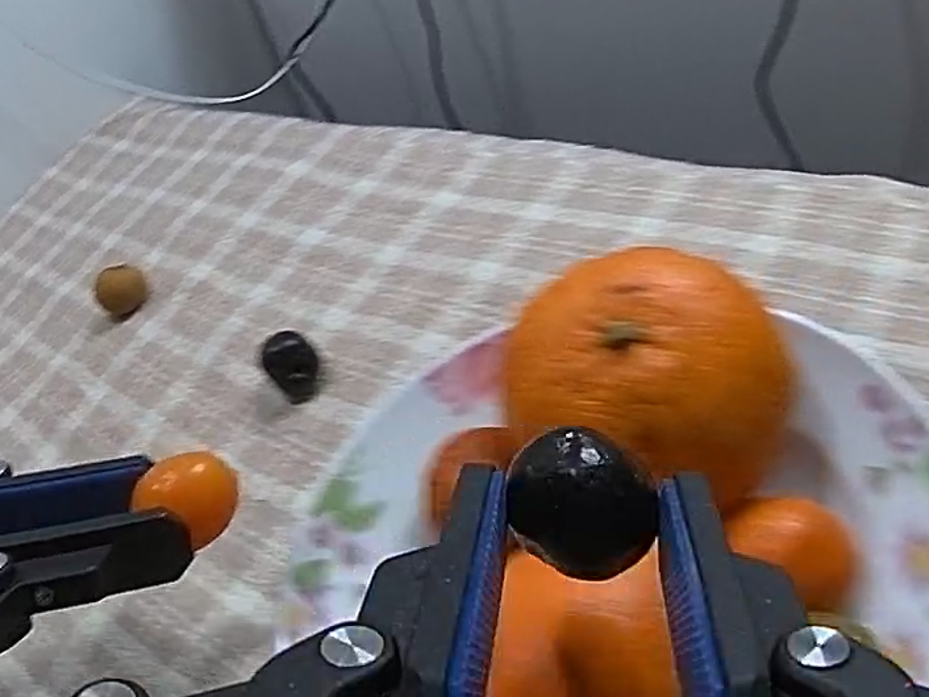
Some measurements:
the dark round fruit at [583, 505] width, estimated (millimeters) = 24
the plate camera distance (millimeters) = 199
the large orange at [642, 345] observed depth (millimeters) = 178
